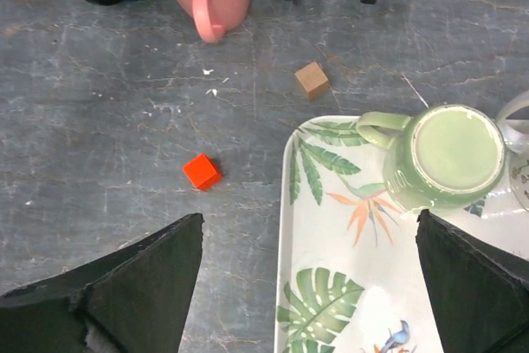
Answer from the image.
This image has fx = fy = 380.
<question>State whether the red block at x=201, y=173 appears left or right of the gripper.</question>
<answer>left</answer>
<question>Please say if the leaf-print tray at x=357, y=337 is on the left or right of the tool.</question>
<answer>right</answer>
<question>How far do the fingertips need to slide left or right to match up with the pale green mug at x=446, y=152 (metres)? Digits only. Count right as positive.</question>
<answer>0.104</answer>
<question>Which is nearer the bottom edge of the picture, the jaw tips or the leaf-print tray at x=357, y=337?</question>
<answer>The leaf-print tray at x=357, y=337</answer>
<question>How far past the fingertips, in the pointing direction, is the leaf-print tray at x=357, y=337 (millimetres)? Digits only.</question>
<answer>23</answer>
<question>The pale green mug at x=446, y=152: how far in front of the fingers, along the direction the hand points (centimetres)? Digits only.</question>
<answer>11.6</answer>
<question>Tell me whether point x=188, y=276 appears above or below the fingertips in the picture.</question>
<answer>Below</answer>
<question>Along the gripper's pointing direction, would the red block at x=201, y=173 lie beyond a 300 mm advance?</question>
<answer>No</answer>
